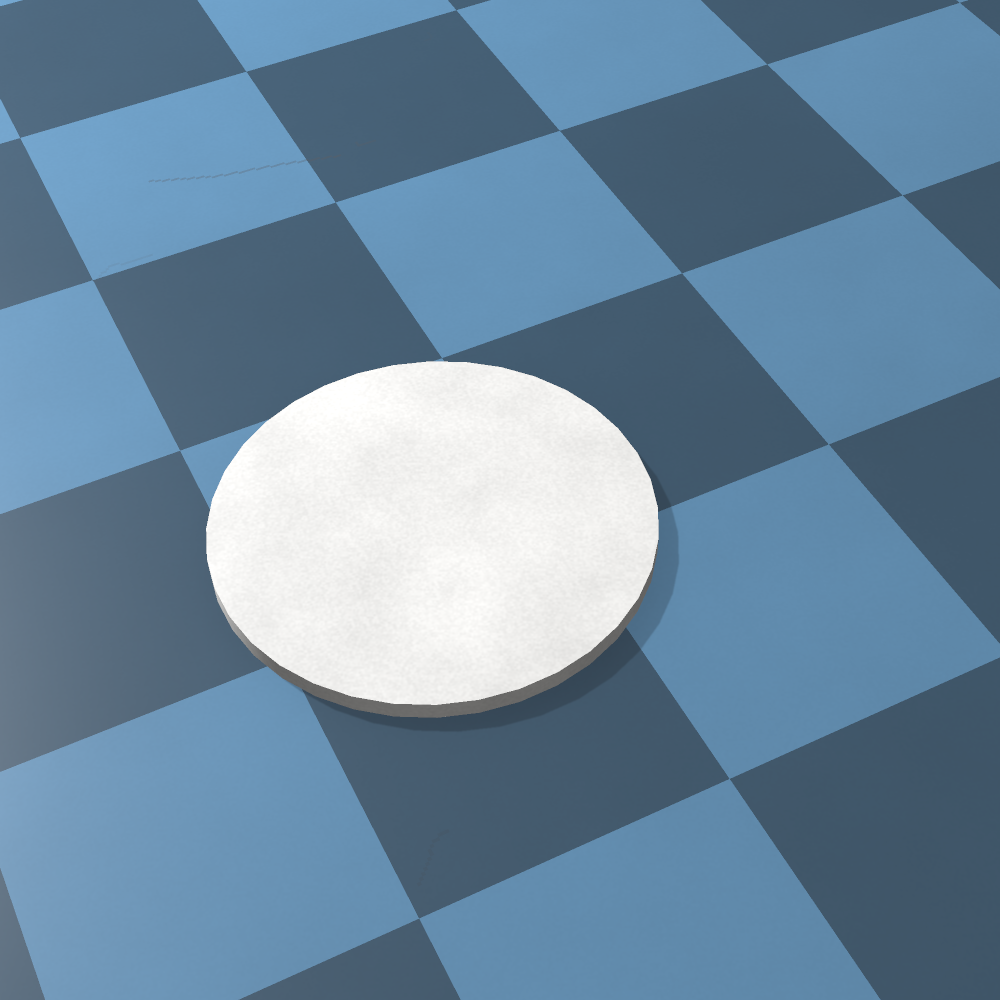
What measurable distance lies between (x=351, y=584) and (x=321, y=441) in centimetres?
3.8

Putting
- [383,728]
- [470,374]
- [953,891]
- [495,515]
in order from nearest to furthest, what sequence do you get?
[953,891] < [383,728] < [495,515] < [470,374]

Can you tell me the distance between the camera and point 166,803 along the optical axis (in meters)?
0.303

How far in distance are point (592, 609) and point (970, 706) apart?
0.229 ft

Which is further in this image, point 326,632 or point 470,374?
point 470,374

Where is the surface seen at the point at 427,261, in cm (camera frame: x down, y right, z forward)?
(-5.4, -1.6, 39.6)

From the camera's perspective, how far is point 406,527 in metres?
0.338

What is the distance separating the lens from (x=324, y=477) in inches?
13.67

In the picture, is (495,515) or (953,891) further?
(495,515)

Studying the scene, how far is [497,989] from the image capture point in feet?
0.915

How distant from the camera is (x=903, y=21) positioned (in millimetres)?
455

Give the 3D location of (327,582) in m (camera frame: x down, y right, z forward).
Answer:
(0.016, -0.032, 0.330)

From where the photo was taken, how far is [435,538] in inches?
13.24

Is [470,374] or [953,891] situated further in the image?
[470,374]

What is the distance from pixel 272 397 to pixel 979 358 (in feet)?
0.491

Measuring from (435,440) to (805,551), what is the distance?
7.7 cm

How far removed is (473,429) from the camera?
0.355 m

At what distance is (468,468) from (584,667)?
0.051m

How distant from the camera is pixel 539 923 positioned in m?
0.286

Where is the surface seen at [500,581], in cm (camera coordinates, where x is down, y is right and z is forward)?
(1.5, 0.0, 32.9)

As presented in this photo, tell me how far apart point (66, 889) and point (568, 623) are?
0.099 meters

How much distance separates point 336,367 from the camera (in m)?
0.374

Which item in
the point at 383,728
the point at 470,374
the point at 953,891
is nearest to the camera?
the point at 953,891
